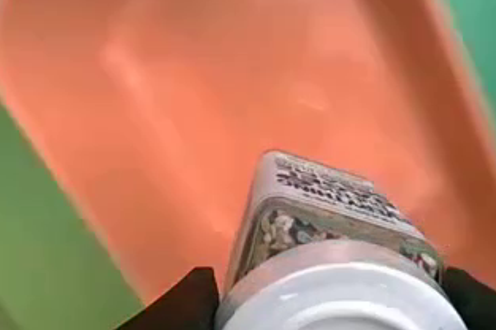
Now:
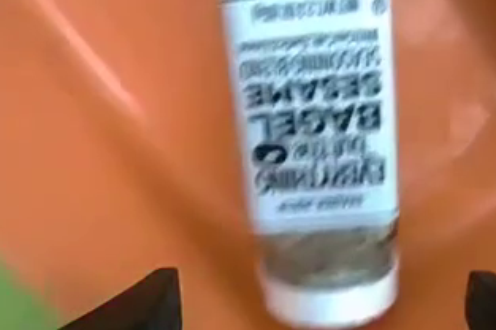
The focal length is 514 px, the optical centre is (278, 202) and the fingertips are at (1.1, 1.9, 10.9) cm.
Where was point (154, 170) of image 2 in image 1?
[199, 215]
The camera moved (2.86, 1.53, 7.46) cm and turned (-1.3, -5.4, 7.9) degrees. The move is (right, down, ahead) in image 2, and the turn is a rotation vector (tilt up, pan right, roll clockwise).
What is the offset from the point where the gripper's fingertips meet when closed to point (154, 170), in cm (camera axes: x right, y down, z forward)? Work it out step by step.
Same point in image 1: (199, 215)
Lens distortion: small
Corrected for the turn = (199, 215) rotated by (1.3, 5.4, -7.9) degrees = (250, 211)
Disparity in x = 250 - 154 = 96 px
Pixels from centre = 250 - 278 = -28 px
Depth = (focal length · move right - pixels from centre · move ahead) / disparity = (514 · 2.86 - (-28) · 7.46) / 96 = (1470.04 - (-208.88)) / 96 = 1678.92 / 96 = 17.5 cm
Right of the camera = (x - centre x) · depth / focal length = (154 - 278) · 17.5 / 514 = -4.2 cm
Down from the camera = (y - centre y) · depth / focal length = (170 - 202) · 17.5 / 514 = -1.1 cm
From the fingertips = (right, down, depth) - fingertips = (-4.2, -1.1, 17.5) - (1.1, 1.9, 10.9) = (-5.3, -3.0, 6.6) cm
Between the fingers? no
